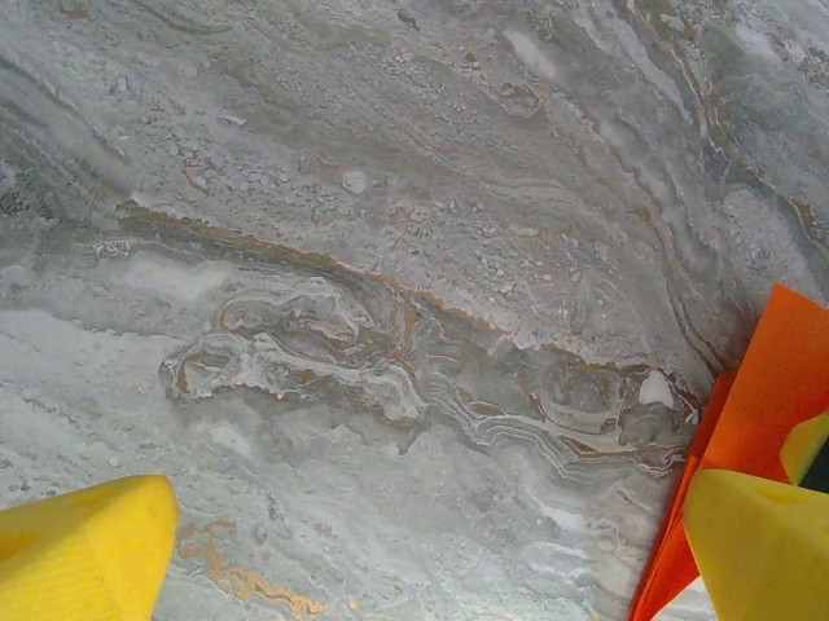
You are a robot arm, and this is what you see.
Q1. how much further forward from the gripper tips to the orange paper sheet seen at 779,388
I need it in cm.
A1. 15.7 centimeters.

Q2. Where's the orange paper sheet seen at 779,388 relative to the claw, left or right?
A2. Right.

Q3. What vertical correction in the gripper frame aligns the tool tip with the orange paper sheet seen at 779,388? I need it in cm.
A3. 8.1 centimeters down.

